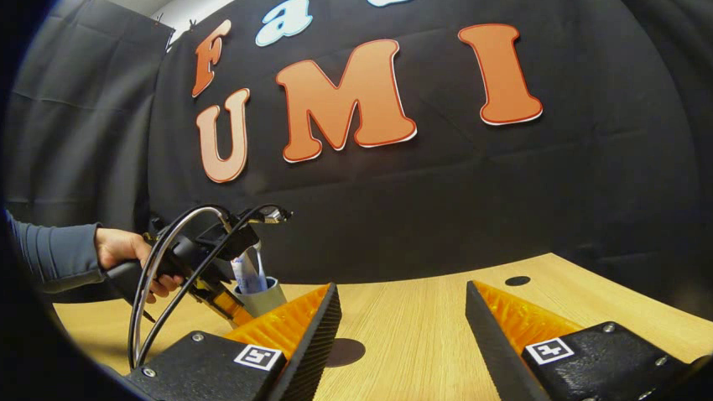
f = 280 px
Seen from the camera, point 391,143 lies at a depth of 59.8 centimetres.
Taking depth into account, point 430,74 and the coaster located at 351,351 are 63.9 centimetres apart.
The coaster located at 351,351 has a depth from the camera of 33.6 centimetres.
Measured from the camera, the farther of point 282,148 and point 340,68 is point 282,148.
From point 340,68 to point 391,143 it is 27.3 centimetres.
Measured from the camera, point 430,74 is 53.6 centimetres away.
